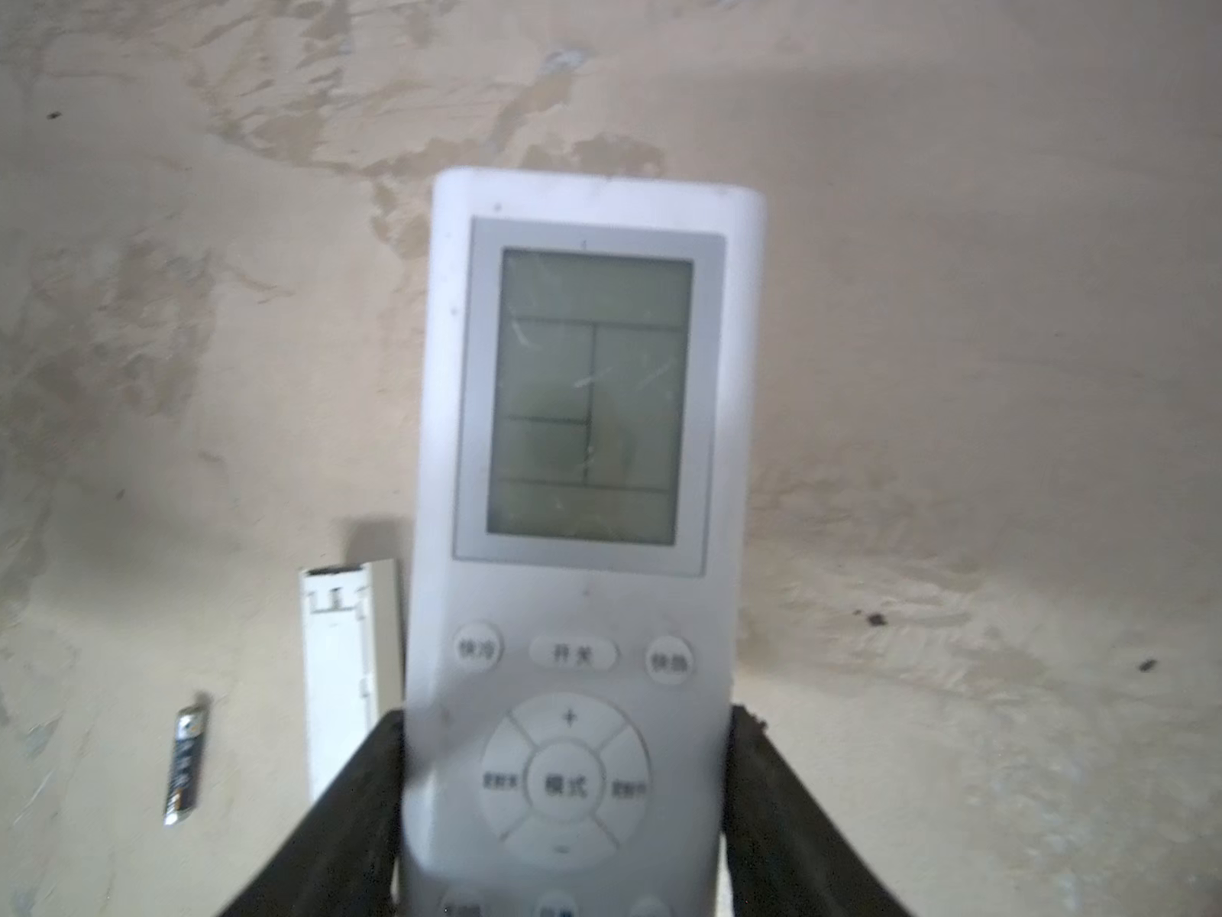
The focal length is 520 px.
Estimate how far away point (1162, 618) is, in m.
0.144
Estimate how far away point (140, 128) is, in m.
0.276
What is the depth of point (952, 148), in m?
0.170
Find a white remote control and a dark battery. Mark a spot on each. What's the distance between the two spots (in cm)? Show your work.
White remote control: at (593, 281), depth ≈ 7.8 cm
Dark battery: at (185, 762), depth ≈ 22.0 cm
Gap across the image ≈ 22.2 cm
Depth gap = 22.0 - 7.8 = 14.2 cm
Straight-line distance = sqrt(gap across the image^2 + depth gap^2) = sqrt(22.2^2 + 14.2^2) = 26.4 cm
